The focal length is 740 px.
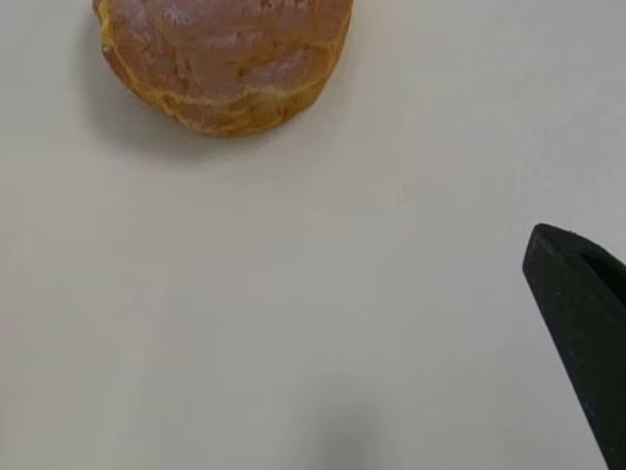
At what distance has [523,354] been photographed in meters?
0.21

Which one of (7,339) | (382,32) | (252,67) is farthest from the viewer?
(382,32)

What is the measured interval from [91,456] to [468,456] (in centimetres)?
10.4

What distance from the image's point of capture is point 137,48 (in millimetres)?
193

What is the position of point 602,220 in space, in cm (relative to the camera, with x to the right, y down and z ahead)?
(7.7, -0.3, 21.6)

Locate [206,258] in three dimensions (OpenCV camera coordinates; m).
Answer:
(-0.033, 0.007, 0.221)

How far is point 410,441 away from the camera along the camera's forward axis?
0.661 ft

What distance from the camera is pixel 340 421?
0.20 m

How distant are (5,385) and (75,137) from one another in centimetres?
8.3

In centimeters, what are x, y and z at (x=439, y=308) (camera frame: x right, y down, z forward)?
(3.4, 2.0, 21.2)

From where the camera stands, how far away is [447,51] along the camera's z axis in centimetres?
23.6

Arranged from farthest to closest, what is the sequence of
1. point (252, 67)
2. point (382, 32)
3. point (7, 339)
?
point (382, 32) → point (7, 339) → point (252, 67)

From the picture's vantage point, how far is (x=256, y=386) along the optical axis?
0.21 metres

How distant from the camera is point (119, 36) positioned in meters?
0.20

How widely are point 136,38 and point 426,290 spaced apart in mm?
104

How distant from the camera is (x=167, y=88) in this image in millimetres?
199

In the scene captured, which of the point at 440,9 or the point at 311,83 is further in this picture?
the point at 440,9

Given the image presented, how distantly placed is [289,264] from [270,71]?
0.06 metres

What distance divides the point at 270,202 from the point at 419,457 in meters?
0.08

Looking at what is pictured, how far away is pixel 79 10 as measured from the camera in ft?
0.83

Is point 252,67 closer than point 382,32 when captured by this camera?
Yes

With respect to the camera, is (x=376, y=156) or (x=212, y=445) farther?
(x=376, y=156)

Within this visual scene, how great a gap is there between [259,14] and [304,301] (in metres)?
0.08
